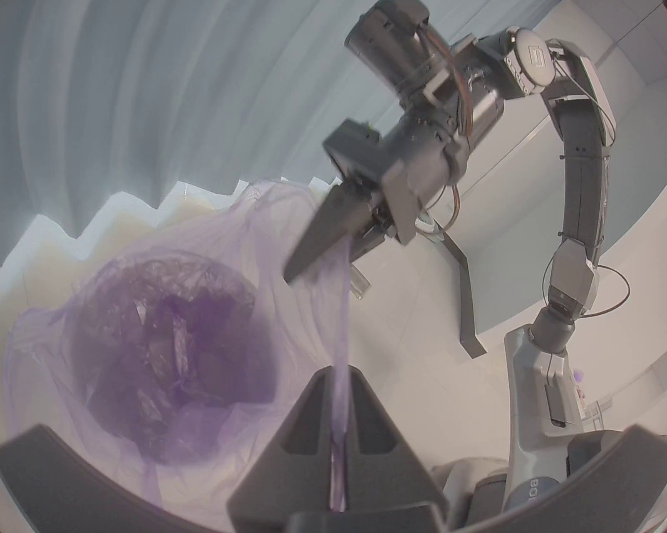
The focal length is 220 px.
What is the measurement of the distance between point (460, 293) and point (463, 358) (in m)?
0.626

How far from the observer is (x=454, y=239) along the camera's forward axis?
191.4cm

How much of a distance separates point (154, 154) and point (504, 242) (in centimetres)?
219.3

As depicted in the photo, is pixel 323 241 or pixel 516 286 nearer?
pixel 323 241

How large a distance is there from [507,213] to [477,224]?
0.294 meters

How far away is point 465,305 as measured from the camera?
1.301 m

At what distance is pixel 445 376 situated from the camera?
2.581ft

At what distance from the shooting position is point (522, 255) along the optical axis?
1.191 meters

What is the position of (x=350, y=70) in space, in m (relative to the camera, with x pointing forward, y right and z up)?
(0.474, 0.050, 0.556)

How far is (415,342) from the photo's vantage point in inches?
31.80

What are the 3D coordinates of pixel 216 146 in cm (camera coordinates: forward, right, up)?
(46.8, -30.2, 30.8)

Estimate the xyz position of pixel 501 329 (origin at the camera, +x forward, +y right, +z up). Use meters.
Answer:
(0.917, 0.858, -0.331)

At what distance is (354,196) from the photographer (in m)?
0.125

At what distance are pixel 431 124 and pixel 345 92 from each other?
669mm

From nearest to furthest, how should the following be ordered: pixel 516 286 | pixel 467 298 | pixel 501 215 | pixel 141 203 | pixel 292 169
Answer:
pixel 141 203 < pixel 292 169 < pixel 516 286 < pixel 467 298 < pixel 501 215

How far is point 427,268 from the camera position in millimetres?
1339

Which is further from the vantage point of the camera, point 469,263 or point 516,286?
point 469,263

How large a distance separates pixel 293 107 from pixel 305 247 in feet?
1.914

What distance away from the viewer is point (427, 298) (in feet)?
3.552

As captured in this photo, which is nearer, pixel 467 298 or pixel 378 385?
pixel 378 385

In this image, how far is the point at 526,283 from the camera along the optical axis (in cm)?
95.9

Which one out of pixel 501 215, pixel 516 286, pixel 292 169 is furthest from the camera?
pixel 501 215

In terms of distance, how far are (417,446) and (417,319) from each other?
52.2cm
